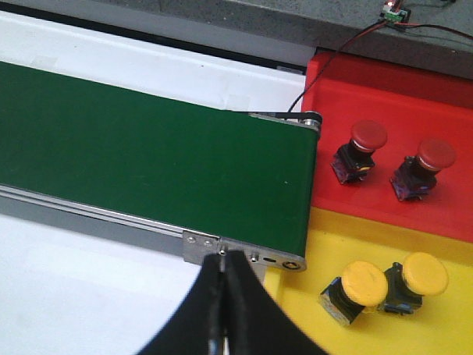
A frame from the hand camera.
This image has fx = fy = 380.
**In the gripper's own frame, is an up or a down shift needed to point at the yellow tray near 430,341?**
Move down.

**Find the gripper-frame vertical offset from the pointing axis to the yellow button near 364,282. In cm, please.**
It's 12.2 cm down.

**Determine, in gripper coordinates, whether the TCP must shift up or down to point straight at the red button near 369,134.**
The gripper should go down.

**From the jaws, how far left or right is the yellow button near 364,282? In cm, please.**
11.5 cm to the right, approximately.

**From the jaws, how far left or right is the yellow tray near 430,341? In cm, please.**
19.6 cm to the right, approximately.

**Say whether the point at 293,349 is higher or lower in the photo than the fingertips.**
The point at 293,349 is lower in the photo.

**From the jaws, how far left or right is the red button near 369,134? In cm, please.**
15.2 cm to the right, approximately.

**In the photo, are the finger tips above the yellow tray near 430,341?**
Yes.

